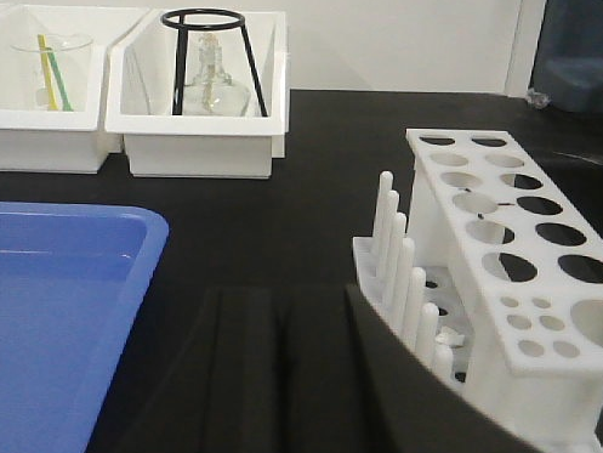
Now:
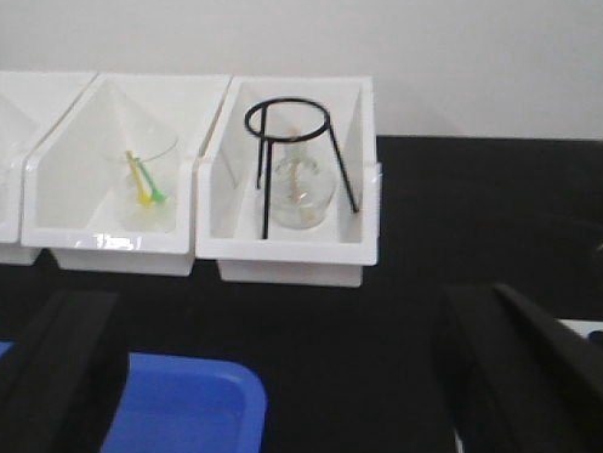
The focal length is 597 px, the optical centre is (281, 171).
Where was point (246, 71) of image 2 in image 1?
hidden
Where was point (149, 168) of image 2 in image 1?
[61, 68]
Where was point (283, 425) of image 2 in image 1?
[187, 267]
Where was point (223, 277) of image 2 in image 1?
[133, 171]
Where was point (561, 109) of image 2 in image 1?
[457, 62]
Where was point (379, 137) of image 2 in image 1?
[294, 91]
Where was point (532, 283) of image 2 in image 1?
hidden
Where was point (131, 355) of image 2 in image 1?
[28, 203]
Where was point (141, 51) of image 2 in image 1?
out of view
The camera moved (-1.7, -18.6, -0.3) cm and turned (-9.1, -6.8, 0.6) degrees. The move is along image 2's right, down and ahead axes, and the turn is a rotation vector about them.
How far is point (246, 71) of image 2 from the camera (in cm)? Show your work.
Match in image 1: hidden, so can't triangulate
Depth: about 73.1 cm
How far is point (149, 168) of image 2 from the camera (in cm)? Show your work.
Match in image 1: (61, 68)
Lens distortion: small
Without the rotation = (61, 68) rotated by (9.1, 6.8, -0.6) degrees = (130, -26)
Parallax in y = -26 - 168 = -194 px
Pixels from centre = -26 - 171 = -197 px
Depth = (focal length * move down - pixels from centre * move ahead) / parallax = (597 * (-18.6) - (-197) * (-0.3)) / (-194) = (-11104.2 - 59.1) / (-194) = -11163.3 / (-194) = 57.5 cm
